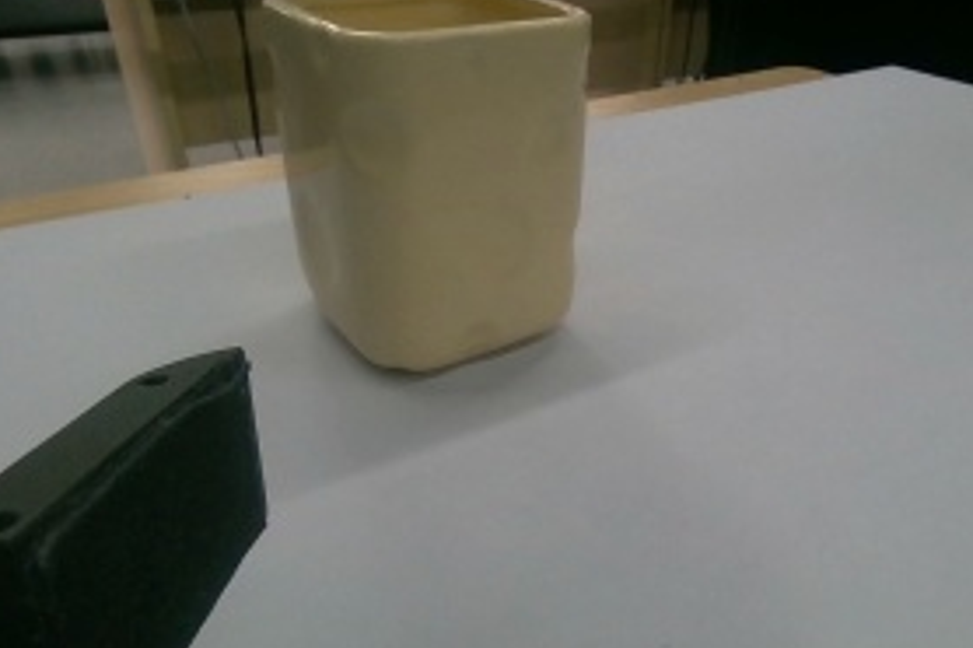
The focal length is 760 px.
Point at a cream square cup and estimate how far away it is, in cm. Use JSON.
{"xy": [428, 68], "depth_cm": 20.0}
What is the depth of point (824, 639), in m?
0.181
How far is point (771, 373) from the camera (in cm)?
27.4
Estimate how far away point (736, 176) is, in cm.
43.6
